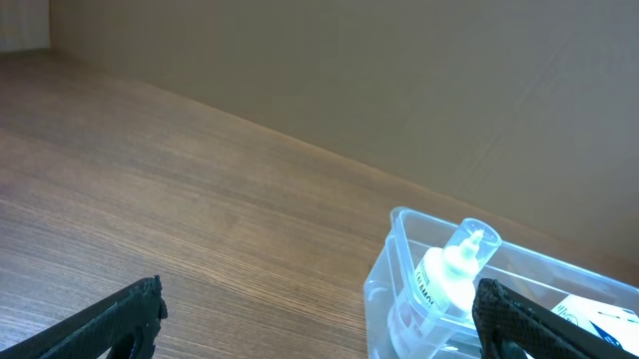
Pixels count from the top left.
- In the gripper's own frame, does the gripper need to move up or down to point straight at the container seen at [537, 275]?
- down
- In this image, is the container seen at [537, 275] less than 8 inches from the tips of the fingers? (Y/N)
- N
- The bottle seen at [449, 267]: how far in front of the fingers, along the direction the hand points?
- 11.9 centimeters
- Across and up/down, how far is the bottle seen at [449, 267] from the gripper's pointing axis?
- 9.8 centimeters to the right, 9.4 centimeters down
